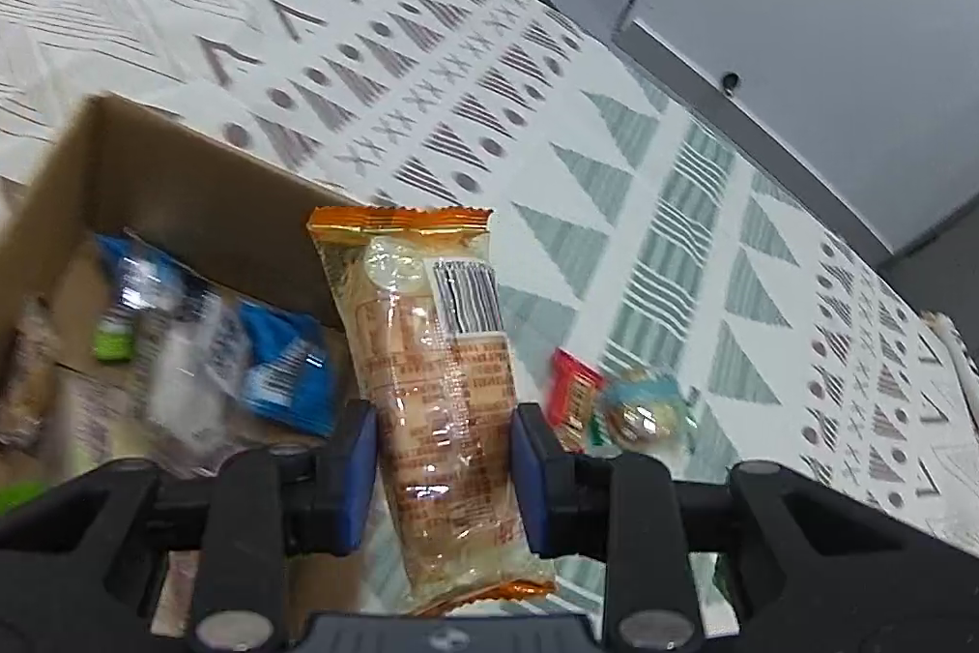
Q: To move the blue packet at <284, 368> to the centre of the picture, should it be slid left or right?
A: Right.
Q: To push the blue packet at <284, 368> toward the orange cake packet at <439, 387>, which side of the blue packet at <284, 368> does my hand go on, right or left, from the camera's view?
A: Left.
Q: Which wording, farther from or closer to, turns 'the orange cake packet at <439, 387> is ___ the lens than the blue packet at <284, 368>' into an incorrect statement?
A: Farther from.
